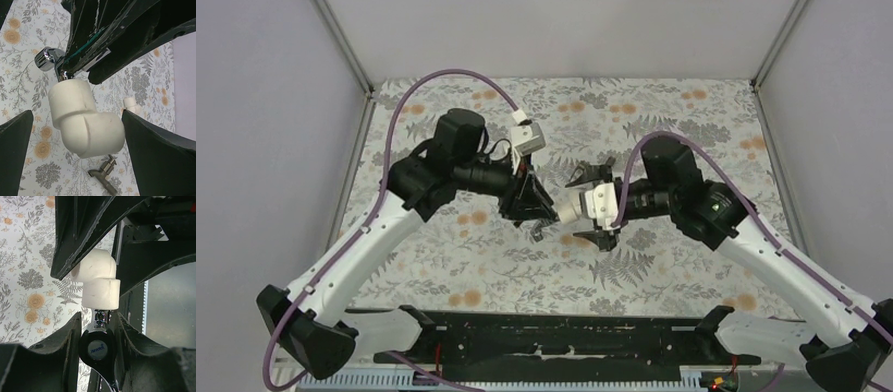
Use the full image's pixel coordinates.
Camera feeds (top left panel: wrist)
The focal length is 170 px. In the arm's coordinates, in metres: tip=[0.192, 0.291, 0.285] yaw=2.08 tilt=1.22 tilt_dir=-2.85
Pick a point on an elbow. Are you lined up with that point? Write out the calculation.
Elbow: pixel (84, 124)
Where the gripper would land if lowered straight down: (76, 114)
Offset right in the picture: about -0.012 m (measured parallel to the ground, though from here the point appears right of the landing spot)
Offset up in the picture: about -0.012 m
Picture right, in the arm's axes = (cos(yaw), sin(yaw)) = (cos(2.08), sin(2.08)) = (-0.487, 0.873)
Picture up, in the arm's axes = (-sin(yaw), cos(yaw)) = (-0.873, -0.487)
Move = offset right * picture right + offset up * picture up = -0.012 * (-0.487, 0.873) + (-0.012) * (-0.873, -0.487) = (0.016, -0.005) m
New position = tip + move = (0.192, 0.291) + (0.016, -0.005) = (0.208, 0.286) m
Distance to move = sqrt(0.016^2 + (-0.005)^2) = 0.017 m
Lined up (within 0.02 m)? 0.017 < 0.02, so yes
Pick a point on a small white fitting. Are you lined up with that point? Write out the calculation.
Small white fitting: pixel (131, 105)
Where the gripper would land if lowered straight down: (76, 114)
Offset right in the picture: about 0.338 m
Offset up in the picture: about 0.088 m
Picture right, in the arm's axes = (cos(yaw), sin(yaw)) = (cos(2.08), sin(2.08)) = (-0.487, 0.873)
Picture up, in the arm's axes = (-sin(yaw), cos(yaw)) = (-0.873, -0.487)
Move = offset right * picture right + offset up * picture up = 0.338 * (-0.487, 0.873) + 0.088 * (-0.873, -0.487) = (-0.241, 0.252) m
New position = tip + move = (0.192, 0.291) + (-0.241, 0.252) = (-0.049, 0.543) m
Distance to move = sqrt((-0.241)^2 + 0.252^2) = 0.349 m
Lined up (within 0.02 m)? 0.349 >= 0.02, so no
